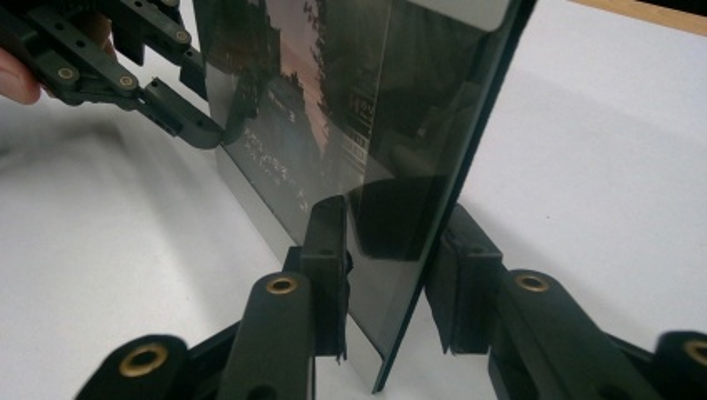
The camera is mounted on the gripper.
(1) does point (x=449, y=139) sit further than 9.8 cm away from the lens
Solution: no
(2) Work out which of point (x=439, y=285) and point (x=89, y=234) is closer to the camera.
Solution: point (x=439, y=285)
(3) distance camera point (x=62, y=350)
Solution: approx. 15.7 cm
